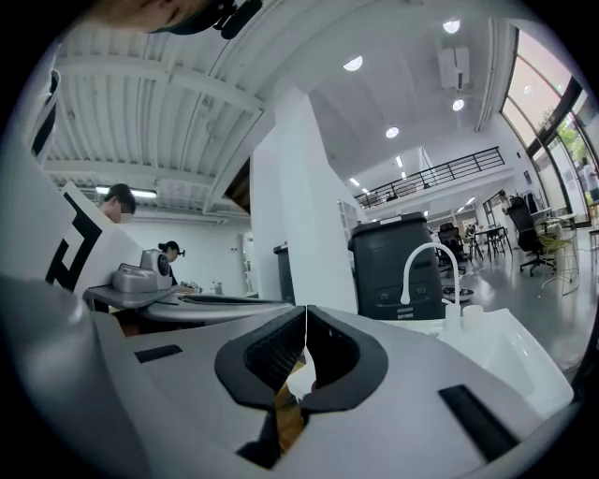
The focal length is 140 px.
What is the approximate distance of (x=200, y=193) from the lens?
265.0 cm

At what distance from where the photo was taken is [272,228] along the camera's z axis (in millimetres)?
1516

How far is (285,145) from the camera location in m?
0.771

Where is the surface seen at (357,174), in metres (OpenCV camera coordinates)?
(2.268, -2.833, 5.813)

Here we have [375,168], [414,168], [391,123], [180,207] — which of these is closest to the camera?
[180,207]

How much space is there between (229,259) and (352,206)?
3.547 meters

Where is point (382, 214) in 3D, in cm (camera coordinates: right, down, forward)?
(304.0, -92.3, 522.4)

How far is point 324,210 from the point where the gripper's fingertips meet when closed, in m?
0.595

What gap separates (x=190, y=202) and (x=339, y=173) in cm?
563.9

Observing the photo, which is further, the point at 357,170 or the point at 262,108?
the point at 357,170

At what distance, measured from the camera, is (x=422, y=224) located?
0.729m

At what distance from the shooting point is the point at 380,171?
17.532ft

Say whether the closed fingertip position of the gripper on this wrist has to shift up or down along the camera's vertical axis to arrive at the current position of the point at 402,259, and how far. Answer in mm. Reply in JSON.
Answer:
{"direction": "down", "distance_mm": 79}

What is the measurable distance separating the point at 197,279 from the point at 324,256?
3975 mm

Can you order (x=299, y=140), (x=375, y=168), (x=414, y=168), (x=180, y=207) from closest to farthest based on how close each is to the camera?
(x=299, y=140) → (x=180, y=207) → (x=414, y=168) → (x=375, y=168)

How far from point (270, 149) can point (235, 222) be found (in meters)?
2.939

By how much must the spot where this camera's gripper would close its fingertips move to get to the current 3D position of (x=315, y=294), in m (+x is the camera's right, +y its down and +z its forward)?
(0.049, 0.192, 0.480)

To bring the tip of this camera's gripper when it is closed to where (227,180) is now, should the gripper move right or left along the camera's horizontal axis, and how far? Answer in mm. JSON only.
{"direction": "left", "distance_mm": 1333}

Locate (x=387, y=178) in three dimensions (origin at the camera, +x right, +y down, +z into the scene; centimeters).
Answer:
(343.6, -251.2, 521.7)

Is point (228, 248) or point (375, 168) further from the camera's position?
point (375, 168)

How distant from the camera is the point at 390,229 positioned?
0.801 m

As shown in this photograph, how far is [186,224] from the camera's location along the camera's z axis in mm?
3187

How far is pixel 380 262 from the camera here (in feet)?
2.661

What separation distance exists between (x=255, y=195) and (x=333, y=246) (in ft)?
4.080

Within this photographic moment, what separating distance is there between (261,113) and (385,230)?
161.0 cm

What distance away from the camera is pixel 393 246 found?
2.572 ft
